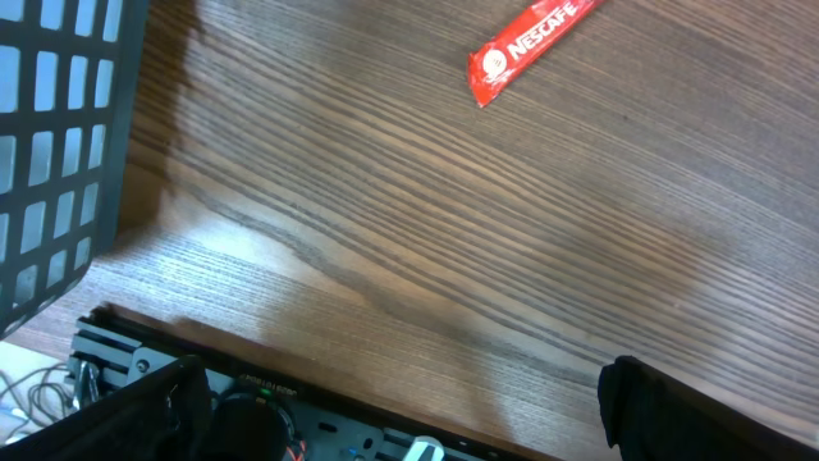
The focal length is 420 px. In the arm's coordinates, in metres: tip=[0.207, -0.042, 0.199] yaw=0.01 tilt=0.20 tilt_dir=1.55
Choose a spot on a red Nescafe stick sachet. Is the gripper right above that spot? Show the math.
Red Nescafe stick sachet: pixel (504, 55)
Where the gripper would land: (408, 202)
Offset right in the image ≈ 0.061 m
Offset up in the image ≈ 0.100 m
Image right, in the arm's axes = (cos(yaw), sin(yaw)) = (cos(0.01), sin(0.01)) = (1.000, 0.010)
Image up, in the arm's axes = (-sin(yaw), cos(yaw)) = (-0.010, 1.000)
Move = offset right · image right + offset up · image up = 0.061 · (1.000, 0.010) + 0.100 · (-0.010, 1.000) = (0.060, 0.101) m
Goal = tip + move = (0.207, -0.042) + (0.060, 0.101) = (0.267, 0.059) m
Distance to move = √(0.060² + 0.101²) = 0.117 m
Lined up (within 0.02 m)? 0.117 ≥ 0.02, so no
